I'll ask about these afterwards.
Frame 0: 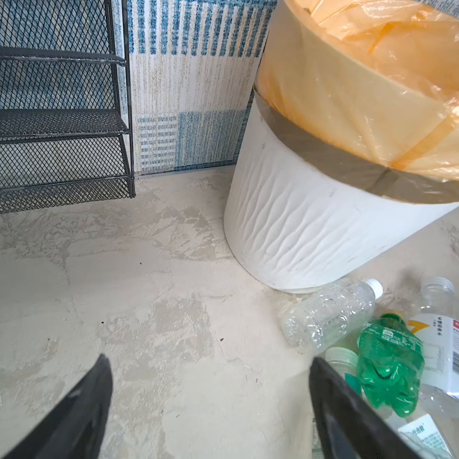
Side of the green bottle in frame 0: right.
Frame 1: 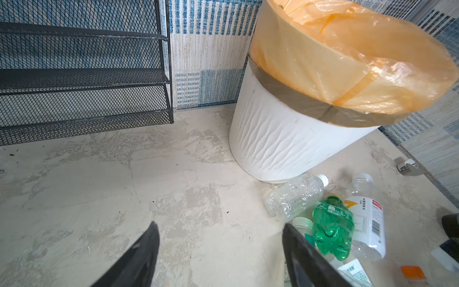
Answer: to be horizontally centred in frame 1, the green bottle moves left.
